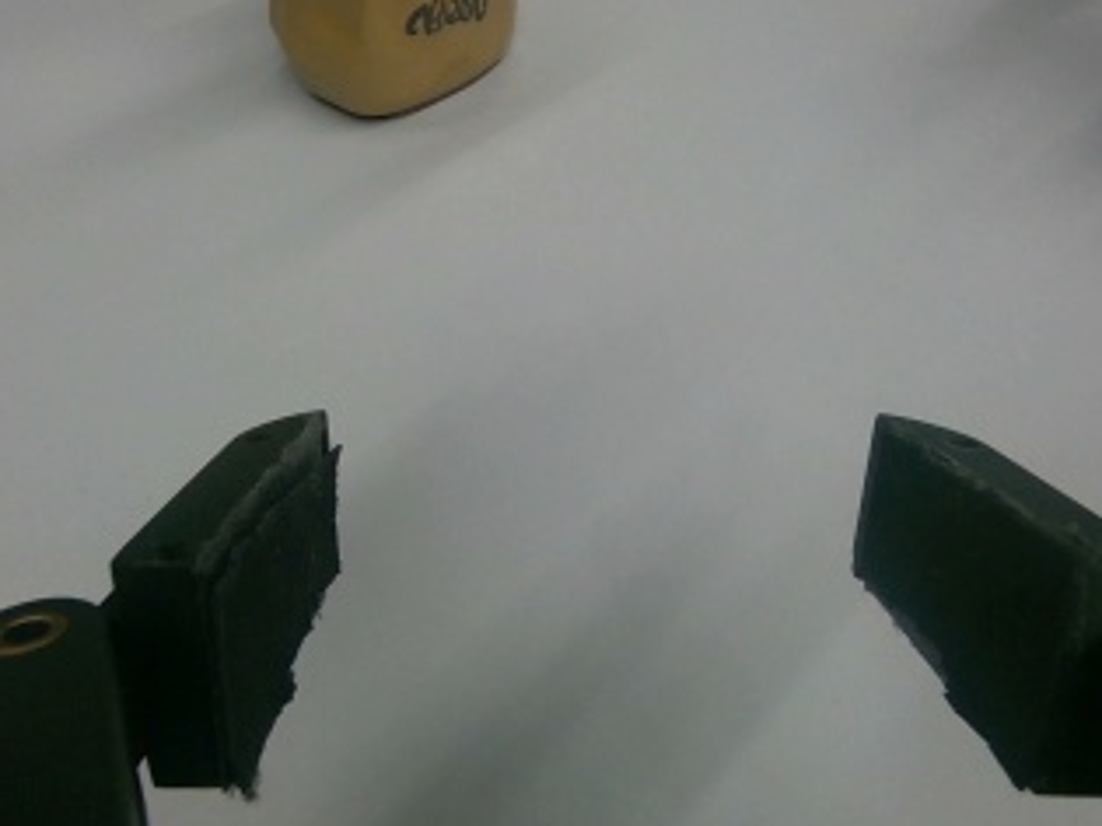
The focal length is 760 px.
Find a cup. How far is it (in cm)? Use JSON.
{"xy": [393, 47], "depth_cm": 23.7}
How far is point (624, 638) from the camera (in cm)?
17.0
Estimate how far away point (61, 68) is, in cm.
27.0
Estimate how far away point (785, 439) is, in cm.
19.9
